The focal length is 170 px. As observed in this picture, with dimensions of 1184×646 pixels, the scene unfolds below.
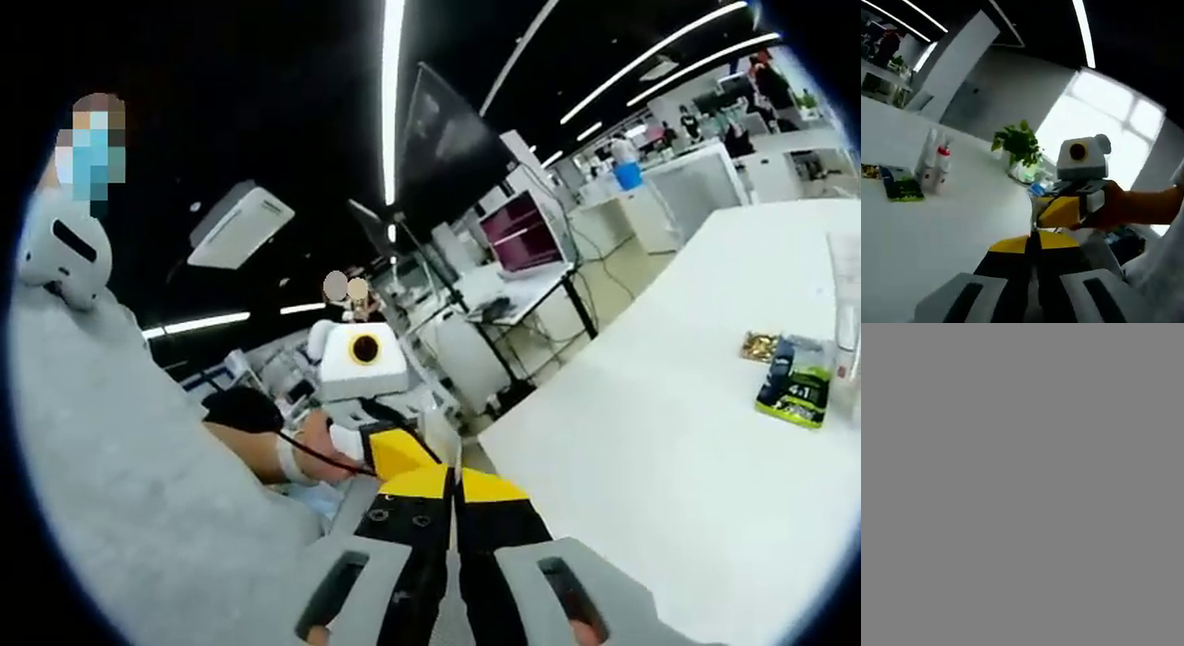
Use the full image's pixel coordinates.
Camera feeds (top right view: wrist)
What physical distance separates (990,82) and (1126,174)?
3141mm

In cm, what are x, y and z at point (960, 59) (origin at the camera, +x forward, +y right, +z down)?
(239.6, -113.7, -178.8)

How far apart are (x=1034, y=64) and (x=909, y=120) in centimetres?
283.2

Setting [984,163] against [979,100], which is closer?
[984,163]

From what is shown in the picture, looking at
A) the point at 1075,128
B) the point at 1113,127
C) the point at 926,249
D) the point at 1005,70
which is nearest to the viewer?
the point at 926,249

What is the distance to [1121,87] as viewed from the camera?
2255 mm

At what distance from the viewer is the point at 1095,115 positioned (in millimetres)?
2426

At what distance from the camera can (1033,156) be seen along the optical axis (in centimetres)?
123.9

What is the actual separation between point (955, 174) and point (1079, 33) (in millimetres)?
2899

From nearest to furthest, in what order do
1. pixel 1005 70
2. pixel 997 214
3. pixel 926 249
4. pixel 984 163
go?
1. pixel 926 249
2. pixel 997 214
3. pixel 984 163
4. pixel 1005 70

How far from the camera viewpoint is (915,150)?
588 mm

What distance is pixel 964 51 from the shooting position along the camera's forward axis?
233.6 cm

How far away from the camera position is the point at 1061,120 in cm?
266.0

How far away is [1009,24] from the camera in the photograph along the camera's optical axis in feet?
7.52

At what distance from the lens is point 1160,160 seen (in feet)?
6.17

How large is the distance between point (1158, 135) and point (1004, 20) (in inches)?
130.15

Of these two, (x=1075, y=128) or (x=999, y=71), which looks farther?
(x=999, y=71)

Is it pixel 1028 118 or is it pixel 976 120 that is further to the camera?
pixel 976 120

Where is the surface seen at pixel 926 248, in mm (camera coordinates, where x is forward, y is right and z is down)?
(263, -198, 178)

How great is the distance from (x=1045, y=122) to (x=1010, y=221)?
94.74 inches

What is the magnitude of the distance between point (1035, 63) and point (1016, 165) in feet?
8.70

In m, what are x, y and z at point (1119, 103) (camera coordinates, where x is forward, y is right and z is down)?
(2.259, 1.583, -0.950)

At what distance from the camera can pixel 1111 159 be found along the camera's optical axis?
2248mm
